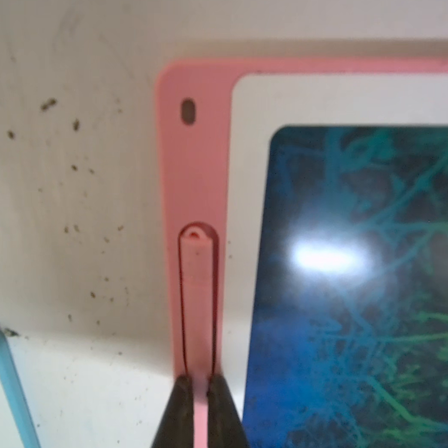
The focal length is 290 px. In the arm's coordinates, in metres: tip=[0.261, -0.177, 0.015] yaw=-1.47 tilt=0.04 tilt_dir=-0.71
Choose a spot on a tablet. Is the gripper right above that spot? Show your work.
Tablet: pixel (401, 192)
Going straight down, the gripper lands at: (201, 384)
Gap right in the picture ≈ 0.046 m
Gap up in the picture ≈ 0.065 m
Picture right, in the arm's axes = (cos(yaw), sin(yaw)) = (cos(-1.47), sin(-1.47)) = (0.101, -0.995)
Picture up, in the arm's axes = (-sin(yaw), cos(yaw)) = (0.995, 0.101)
Move = gap right × picture right + gap up × picture up = 0.046 × (0.101, -0.995) + 0.065 × (0.995, 0.101) = (0.069, -0.039) m
Target = tip + move = (0.261, -0.177) + (0.069, -0.039) = (0.330, -0.216) m
Distance to move = √(0.069² + (-0.039)²) = 0.079 m
Lined up (within 0.02 m)? 0.079 ≥ 0.02, so no
